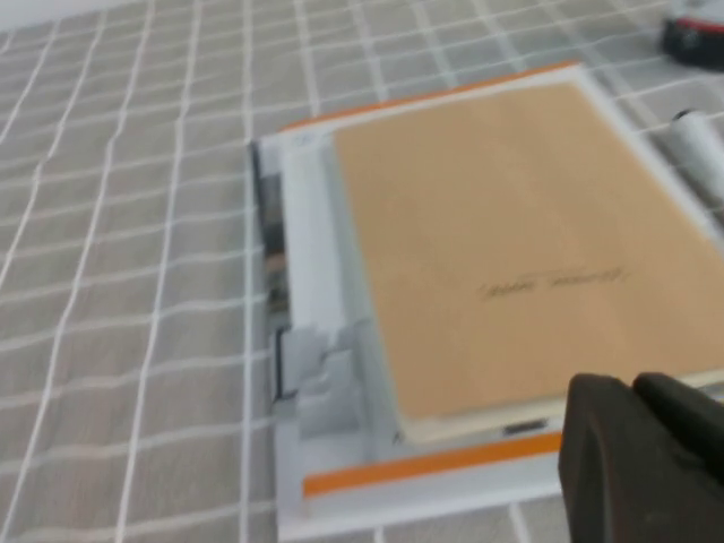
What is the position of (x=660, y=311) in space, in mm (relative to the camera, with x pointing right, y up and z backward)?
(110, -12, -258)

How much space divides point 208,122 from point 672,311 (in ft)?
1.206

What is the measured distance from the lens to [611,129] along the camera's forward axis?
14.31 inches

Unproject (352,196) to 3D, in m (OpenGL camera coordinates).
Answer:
(-0.006, 0.042, -0.352)

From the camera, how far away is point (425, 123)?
0.391 metres

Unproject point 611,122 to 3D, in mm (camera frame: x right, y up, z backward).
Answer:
(132, 83, -369)

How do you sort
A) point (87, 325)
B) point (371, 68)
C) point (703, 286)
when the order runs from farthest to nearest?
point (371, 68)
point (87, 325)
point (703, 286)

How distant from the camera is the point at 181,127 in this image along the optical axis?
20.35 inches

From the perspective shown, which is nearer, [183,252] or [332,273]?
[332,273]

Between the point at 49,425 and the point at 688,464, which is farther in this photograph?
the point at 49,425

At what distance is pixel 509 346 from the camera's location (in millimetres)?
257

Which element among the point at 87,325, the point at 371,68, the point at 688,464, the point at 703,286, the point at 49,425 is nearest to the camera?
the point at 688,464

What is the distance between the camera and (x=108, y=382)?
330 millimetres

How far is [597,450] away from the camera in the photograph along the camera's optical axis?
0.308 ft

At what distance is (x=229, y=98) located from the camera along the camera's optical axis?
540 millimetres

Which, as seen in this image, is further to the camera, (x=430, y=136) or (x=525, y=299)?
(x=430, y=136)

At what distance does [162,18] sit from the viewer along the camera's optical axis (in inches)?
27.79

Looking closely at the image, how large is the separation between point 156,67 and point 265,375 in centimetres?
40.1

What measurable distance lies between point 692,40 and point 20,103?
53.4 cm

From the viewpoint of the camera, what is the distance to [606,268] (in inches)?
11.01

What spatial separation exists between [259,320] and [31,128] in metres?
0.338

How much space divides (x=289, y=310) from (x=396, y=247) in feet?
0.207

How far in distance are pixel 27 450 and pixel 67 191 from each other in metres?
0.221
